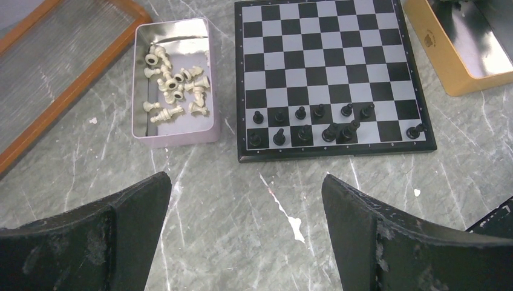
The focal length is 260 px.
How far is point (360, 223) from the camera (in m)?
0.10
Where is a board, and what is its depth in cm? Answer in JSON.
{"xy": [325, 54], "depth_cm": 41.3}
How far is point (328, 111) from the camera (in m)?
0.39
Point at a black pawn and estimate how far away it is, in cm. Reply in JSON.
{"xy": [278, 139], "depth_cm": 36.8}
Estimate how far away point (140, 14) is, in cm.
43.7
